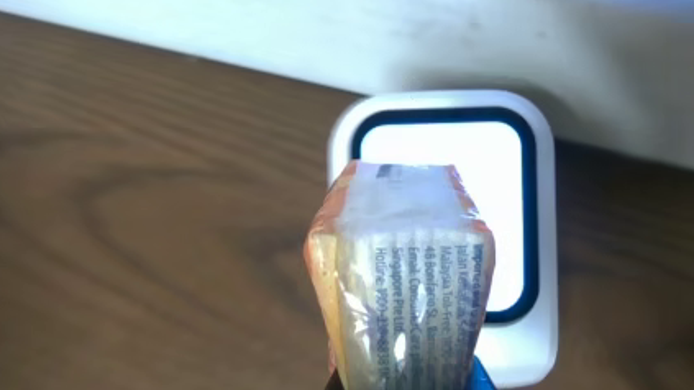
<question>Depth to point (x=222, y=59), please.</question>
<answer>34.2 centimeters</answer>
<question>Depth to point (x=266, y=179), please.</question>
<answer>31.0 centimeters</answer>
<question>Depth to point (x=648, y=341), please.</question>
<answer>24.8 centimeters</answer>
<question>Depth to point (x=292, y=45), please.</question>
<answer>29.6 centimeters</answer>
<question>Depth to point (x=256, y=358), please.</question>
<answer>27.6 centimeters</answer>
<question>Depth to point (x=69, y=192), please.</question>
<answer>32.6 centimeters</answer>
